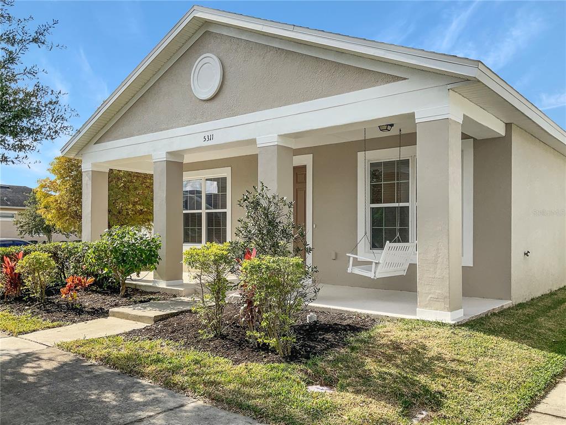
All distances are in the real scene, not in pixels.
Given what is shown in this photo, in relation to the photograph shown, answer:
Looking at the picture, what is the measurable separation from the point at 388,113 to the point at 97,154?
7.64m

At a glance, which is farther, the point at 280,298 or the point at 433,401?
the point at 280,298

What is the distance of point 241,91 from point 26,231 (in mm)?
29545

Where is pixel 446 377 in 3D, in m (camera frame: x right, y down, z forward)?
(1.56, 1.57, 4.30)

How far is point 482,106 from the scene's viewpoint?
6.77m

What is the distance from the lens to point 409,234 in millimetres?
8672

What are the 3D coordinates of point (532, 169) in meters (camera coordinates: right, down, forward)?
(4.87, -0.84, 8.78)

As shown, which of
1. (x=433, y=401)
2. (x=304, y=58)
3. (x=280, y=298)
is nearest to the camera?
(x=433, y=401)

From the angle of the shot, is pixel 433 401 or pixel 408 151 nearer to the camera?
pixel 433 401

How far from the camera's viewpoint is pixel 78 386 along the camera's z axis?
4309 millimetres

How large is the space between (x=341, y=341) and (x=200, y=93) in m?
5.73

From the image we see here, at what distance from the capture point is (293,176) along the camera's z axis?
34.8 ft

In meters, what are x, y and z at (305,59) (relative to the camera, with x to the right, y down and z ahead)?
(0.37, -2.50, 7.36)

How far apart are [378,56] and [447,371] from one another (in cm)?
422

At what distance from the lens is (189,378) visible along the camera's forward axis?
14.3 ft

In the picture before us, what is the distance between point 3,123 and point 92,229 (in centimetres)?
597

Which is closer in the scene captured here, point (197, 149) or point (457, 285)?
point (457, 285)

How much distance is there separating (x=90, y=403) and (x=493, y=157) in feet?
23.4

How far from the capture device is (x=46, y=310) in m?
7.91

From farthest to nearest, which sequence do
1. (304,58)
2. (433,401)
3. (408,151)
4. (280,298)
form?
(408,151) → (304,58) → (280,298) → (433,401)

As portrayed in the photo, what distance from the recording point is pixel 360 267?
7852mm

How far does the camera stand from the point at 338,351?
16.4 feet

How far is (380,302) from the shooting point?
7426 mm
